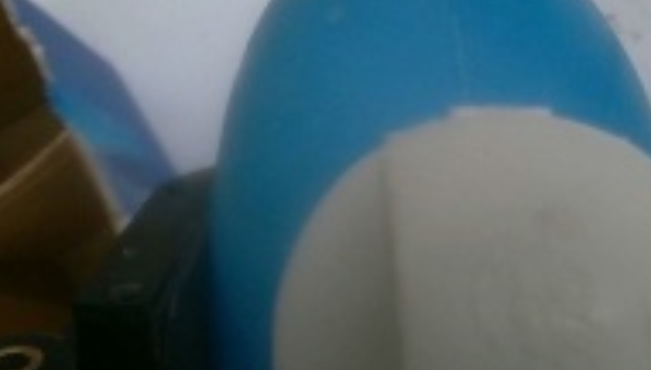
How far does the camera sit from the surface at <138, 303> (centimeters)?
It's 7.1 centimeters away.
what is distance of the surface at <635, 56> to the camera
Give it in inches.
Roughly 18.2 inches.
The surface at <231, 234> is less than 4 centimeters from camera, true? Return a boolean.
False
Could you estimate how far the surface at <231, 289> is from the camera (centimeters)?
Maybe 8.1 centimeters.
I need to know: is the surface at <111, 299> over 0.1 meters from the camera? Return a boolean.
False
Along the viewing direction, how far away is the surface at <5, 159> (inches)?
19.4 inches or so.
